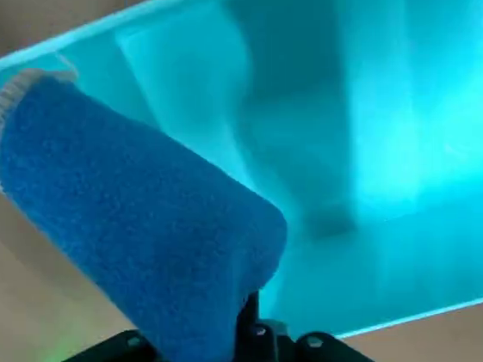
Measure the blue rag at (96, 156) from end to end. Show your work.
True size: about 11.4 cm
Opposite edges: (17, 76), (242, 306)
Size in the image = sqrt((242 - 17)^2 + (306 - 76)^2) = 322 px
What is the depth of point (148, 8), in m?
0.207
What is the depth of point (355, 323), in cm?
25.5
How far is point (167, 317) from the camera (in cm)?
9.8
